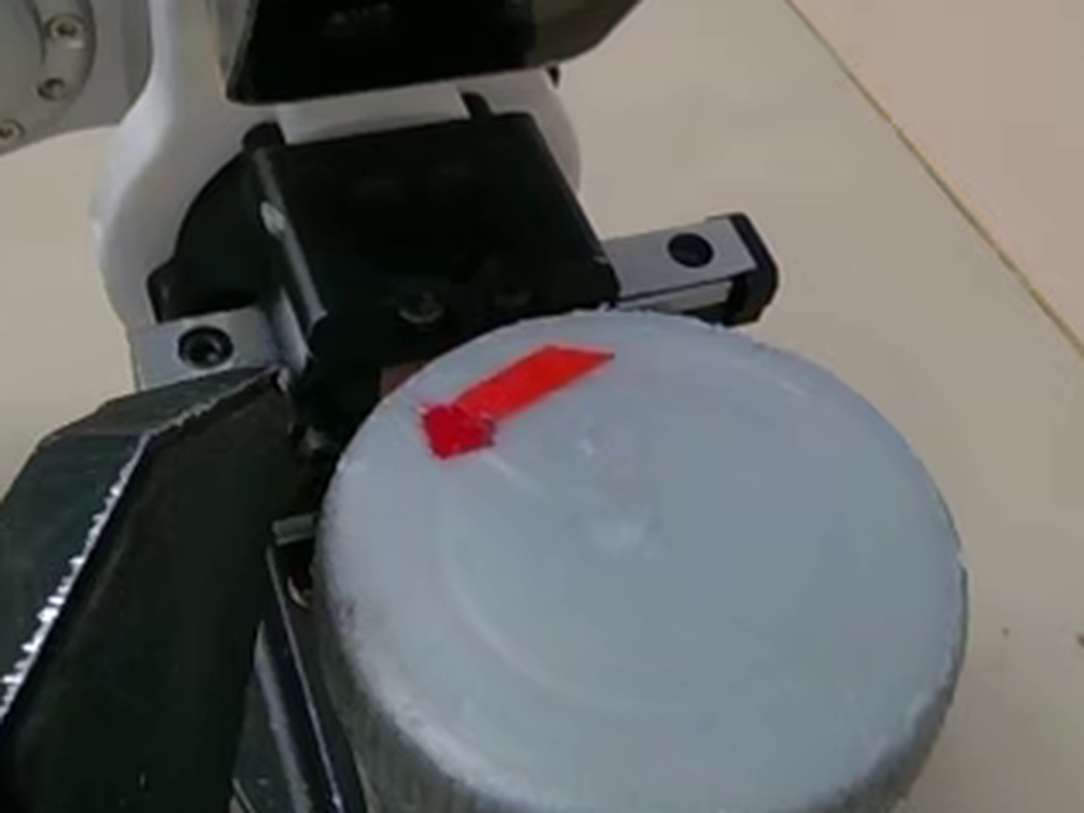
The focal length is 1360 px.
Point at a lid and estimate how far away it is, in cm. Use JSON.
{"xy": [639, 584], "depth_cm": 9.3}
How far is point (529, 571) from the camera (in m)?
0.093
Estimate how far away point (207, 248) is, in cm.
16.5
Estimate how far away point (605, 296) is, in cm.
15.4
